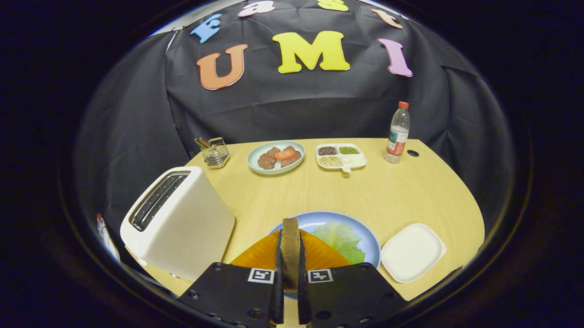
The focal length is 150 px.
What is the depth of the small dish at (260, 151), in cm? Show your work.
Physical span ≈ 19.8 cm
Edge pixels: (248, 162), (304, 153)
Span in pixels = √((304 − 248)² + (162 − 153)²) = 57 px
Depth = focal length × physical span ÷ span in pixels = 150 × 19.8 ÷ 57 = 52.1 cm
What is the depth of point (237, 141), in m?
0.797
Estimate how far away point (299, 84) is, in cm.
60.8
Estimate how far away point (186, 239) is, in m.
0.131
